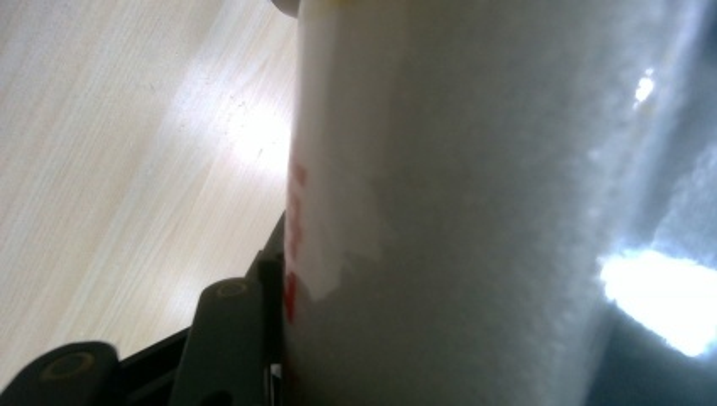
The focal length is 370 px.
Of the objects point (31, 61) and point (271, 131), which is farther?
point (271, 131)

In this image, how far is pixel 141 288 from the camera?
26.7 centimetres

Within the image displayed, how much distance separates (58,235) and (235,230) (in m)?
0.200

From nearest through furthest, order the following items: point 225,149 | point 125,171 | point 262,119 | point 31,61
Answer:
point 31,61 → point 125,171 → point 225,149 → point 262,119

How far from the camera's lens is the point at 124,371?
0.064 meters

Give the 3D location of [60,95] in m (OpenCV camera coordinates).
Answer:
(-0.123, -0.044, 0.151)

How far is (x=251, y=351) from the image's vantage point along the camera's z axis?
0.063 m

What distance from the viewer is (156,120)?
0.208 metres

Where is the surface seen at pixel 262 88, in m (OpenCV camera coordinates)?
(-0.079, -0.095, 0.307)

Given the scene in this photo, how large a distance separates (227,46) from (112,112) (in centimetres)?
9.1

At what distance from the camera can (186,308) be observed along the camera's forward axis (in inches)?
13.90

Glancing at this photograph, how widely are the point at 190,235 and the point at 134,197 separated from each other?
0.087m

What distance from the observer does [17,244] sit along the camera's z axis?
0.162 meters

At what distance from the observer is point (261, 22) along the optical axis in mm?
263

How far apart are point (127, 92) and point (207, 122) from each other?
74 millimetres

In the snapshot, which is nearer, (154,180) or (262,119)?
(154,180)

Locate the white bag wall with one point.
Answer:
(474, 210)

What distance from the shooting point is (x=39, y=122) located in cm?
14.8
